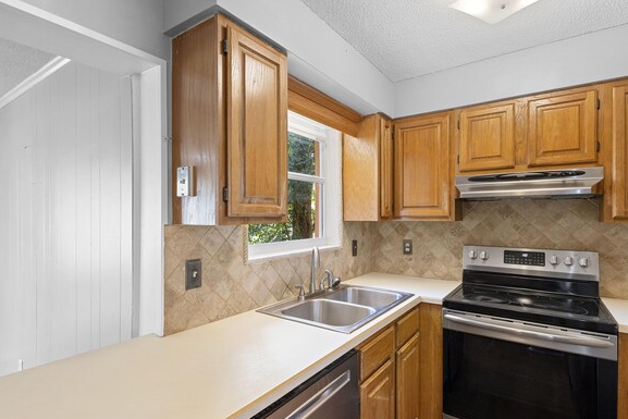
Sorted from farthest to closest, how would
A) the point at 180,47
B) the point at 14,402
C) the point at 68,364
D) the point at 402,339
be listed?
1. the point at 402,339
2. the point at 180,47
3. the point at 68,364
4. the point at 14,402

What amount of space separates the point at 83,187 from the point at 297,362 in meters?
1.48

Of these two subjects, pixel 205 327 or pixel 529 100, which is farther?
pixel 529 100

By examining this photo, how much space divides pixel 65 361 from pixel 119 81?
1174 millimetres

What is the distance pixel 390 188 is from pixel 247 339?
1555mm

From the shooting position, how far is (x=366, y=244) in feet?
9.14

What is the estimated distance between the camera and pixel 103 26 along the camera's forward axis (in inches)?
46.5

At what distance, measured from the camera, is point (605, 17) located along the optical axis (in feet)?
5.51

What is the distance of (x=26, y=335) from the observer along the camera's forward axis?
2344 millimetres

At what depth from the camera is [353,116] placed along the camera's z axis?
2.34 meters

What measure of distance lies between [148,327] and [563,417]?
1.98 m

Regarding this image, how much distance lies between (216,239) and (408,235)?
167 cm

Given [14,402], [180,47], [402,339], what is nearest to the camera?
[14,402]

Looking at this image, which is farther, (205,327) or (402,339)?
(402,339)

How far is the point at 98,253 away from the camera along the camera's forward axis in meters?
1.63

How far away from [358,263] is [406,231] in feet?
1.58

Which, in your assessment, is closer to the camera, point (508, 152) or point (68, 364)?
point (68, 364)

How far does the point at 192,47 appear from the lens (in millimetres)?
1313

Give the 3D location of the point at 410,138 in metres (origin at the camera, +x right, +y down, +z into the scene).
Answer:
(0.72, -0.52, 2.41)

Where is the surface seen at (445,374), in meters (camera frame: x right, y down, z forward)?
(0.77, 0.97, 1.85)

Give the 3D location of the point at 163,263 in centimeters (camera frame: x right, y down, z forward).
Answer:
(-61, 22, 134)

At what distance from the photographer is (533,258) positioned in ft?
6.90

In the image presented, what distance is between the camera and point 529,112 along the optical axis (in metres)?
1.98
